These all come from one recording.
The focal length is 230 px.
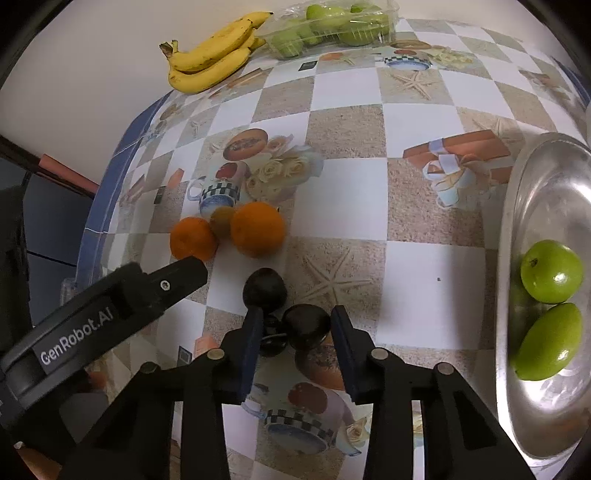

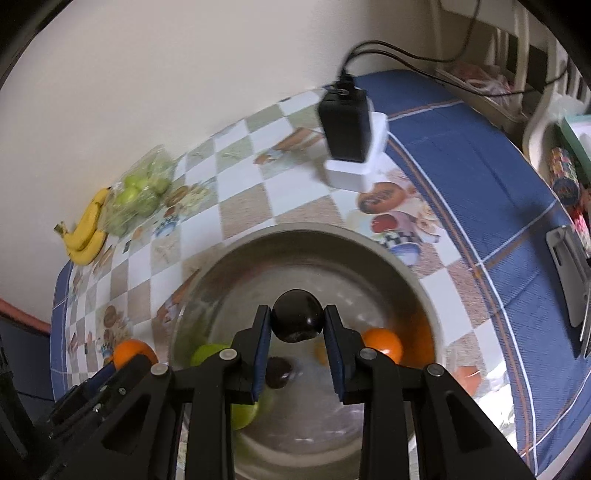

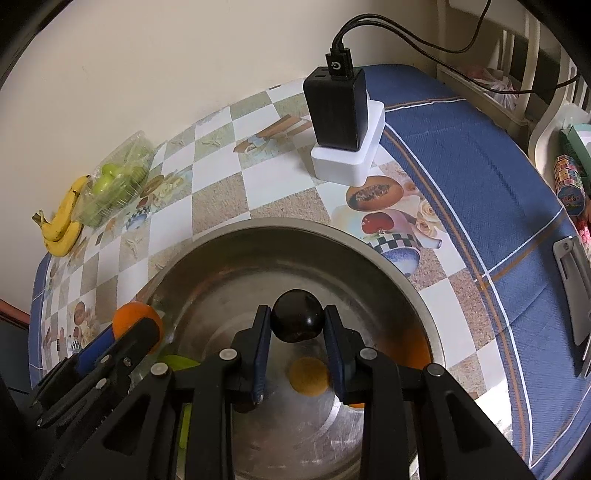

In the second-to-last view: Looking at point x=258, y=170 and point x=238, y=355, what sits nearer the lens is point x=238, y=355.
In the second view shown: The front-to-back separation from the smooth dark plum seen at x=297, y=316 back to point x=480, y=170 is 75 mm.
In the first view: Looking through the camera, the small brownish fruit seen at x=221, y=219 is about 160 mm away.
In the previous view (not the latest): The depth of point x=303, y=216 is 233 mm.
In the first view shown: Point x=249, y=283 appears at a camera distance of 139 mm.
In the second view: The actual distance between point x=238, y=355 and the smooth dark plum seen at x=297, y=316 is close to 40 mm.
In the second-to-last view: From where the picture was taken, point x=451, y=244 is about 170 mm away.
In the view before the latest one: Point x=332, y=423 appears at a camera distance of 144 mm.
